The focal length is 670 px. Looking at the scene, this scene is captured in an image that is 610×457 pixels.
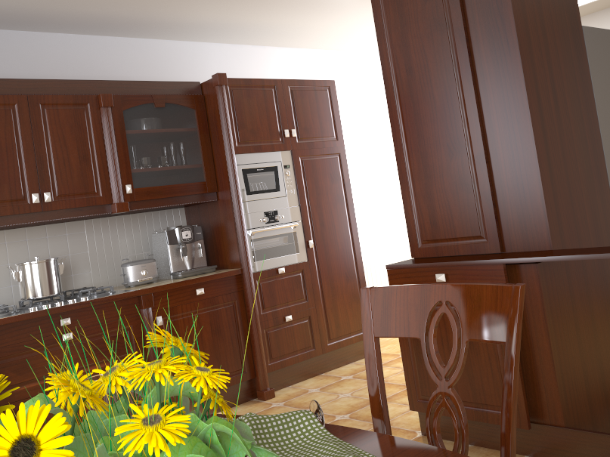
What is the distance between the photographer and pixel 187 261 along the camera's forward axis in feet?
13.8

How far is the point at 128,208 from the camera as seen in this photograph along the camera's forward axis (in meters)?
3.85

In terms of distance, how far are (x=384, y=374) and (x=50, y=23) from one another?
298 centimetres

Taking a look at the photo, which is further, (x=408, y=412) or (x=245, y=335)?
(x=245, y=335)

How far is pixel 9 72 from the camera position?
13.0 feet

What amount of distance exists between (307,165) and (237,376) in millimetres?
1475

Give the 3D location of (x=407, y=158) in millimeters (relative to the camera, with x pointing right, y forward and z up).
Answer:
(481, 3124, 332)

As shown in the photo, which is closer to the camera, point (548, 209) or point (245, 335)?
point (548, 209)

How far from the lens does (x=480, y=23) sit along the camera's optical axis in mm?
2731

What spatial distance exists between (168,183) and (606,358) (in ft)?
8.46

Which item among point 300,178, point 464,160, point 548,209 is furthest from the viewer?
point 300,178

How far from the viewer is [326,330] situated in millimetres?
4626

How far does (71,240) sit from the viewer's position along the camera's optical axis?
4.14 meters

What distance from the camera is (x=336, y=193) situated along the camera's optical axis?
477 centimetres

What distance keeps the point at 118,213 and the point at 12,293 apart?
75 centimetres

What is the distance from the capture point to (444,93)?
2.90 meters

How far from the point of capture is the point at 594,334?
277 centimetres

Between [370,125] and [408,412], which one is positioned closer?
[408,412]

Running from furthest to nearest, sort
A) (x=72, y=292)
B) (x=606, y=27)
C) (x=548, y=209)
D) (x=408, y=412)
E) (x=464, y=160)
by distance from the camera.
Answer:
(x=606, y=27), (x=72, y=292), (x=408, y=412), (x=464, y=160), (x=548, y=209)

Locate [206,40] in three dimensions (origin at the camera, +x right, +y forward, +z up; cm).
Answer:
(-72, 481, 137)

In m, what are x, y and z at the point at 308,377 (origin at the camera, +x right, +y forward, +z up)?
(0.03, 4.51, -0.98)

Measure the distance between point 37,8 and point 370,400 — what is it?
3.35 meters

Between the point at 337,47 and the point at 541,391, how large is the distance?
3.73m
